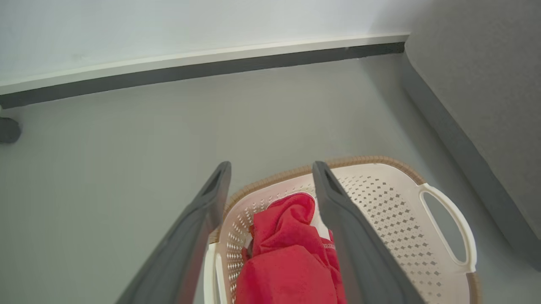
Query: What is the distance between the camera and the surface at (x=200, y=173)? Roughly is fine. Tell me briefly.
Result: 42 cm or so.
Query: please estimate depth for the surface at (x=390, y=214)
Roughly is fine. Tell me briefly.
Result: It's 34 cm away.
Query: what is distance of the surface at (x=102, y=155) to the camera
Roughly is fine. Tell me briefly.
Result: Approximately 42 cm.
Query: Along the viewing direction, how far away is the surface at (x=476, y=77)? Roughly is fine. Tell me briefly.
Result: Approximately 33 cm.
Query: Checking: how far is the surface at (x=476, y=77) from the surface at (x=176, y=191)? Roughly is fine. Tell me briefly.
Result: About 58 cm apart.
Query: Which of the two, the surface at (x=144, y=76) or the surface at (x=176, y=191), is further from the camera? Tell me briefly.
Result: The surface at (x=144, y=76) sits farther back.
Query: What's the distance from my viewpoint to the surface at (x=262, y=51)? Roughly is fine. Tell me briefly.
Result: Estimated at 50 cm.
